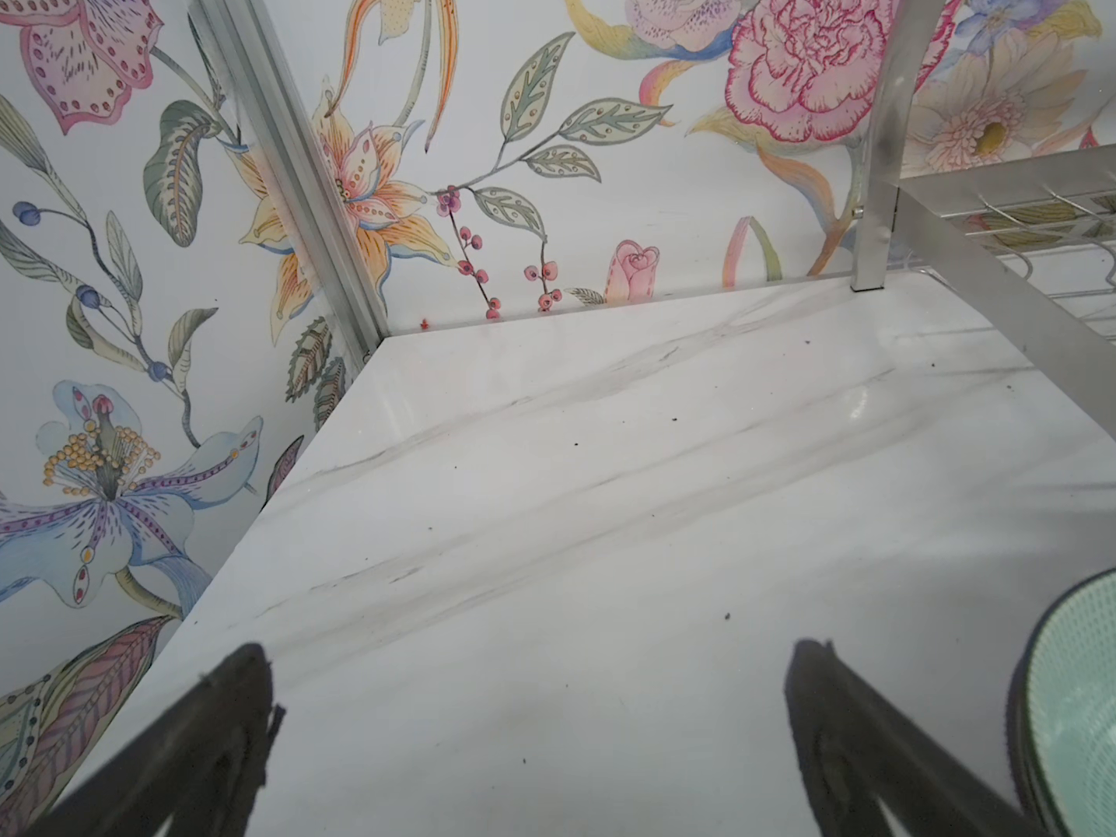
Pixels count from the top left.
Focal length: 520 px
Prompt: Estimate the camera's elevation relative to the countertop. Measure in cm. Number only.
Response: 21.1

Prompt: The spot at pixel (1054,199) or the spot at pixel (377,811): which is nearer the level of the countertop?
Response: spot at pixel (377,811)

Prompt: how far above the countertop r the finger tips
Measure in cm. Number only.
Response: 12.0

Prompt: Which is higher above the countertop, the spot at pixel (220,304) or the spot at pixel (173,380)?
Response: spot at pixel (220,304)

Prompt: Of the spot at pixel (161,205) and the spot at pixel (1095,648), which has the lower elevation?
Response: spot at pixel (1095,648)

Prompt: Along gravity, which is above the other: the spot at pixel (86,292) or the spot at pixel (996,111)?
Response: spot at pixel (86,292)

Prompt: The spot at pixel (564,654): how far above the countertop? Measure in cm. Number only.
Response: 0.0

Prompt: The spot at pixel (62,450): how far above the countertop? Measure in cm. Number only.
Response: 8.2

